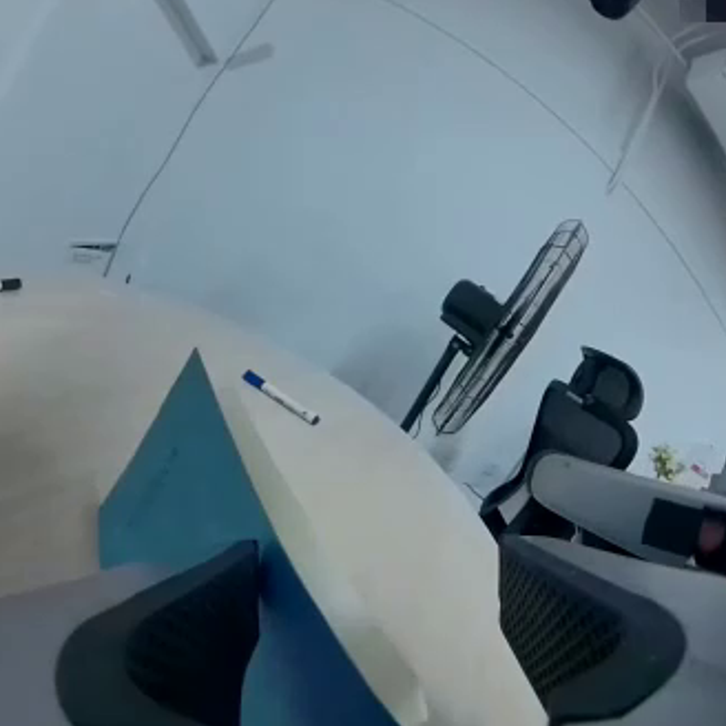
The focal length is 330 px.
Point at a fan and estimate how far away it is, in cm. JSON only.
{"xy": [494, 333], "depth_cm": 100.4}
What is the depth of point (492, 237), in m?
1.520
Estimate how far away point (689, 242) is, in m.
1.758
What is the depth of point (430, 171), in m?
1.348
